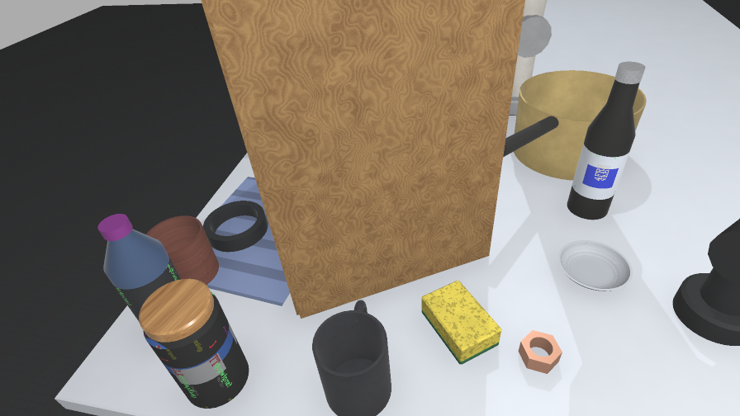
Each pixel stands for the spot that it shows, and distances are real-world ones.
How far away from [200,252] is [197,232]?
0.05 metres

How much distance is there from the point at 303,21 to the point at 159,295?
0.29 meters

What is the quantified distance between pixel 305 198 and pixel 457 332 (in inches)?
9.09

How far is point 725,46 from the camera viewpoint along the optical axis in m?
1.12

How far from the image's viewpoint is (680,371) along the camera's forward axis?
0.47m

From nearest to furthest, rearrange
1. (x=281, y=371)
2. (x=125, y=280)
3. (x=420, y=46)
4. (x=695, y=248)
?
(x=420, y=46) < (x=125, y=280) < (x=281, y=371) < (x=695, y=248)

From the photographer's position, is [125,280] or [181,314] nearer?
[181,314]

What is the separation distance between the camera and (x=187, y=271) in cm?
59.2

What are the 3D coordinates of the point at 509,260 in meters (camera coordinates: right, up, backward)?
(0.200, -0.075, -0.615)

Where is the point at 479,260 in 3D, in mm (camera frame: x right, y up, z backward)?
(157, -75, -620)

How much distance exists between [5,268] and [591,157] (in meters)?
2.31

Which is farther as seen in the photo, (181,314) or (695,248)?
(695,248)

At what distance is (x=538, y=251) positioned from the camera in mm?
624

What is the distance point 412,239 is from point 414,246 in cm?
1.3

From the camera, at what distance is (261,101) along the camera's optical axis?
376 mm

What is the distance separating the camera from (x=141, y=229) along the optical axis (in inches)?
79.05

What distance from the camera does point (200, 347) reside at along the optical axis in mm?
413

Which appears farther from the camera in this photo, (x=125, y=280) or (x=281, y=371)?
(x=281, y=371)

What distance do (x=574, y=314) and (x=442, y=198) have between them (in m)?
0.22

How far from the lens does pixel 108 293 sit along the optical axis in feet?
5.63

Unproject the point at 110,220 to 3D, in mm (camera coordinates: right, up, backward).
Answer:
(-282, -14, -469)

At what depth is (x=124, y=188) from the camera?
2.28m

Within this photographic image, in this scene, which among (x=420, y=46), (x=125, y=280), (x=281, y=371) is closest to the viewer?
(x=420, y=46)
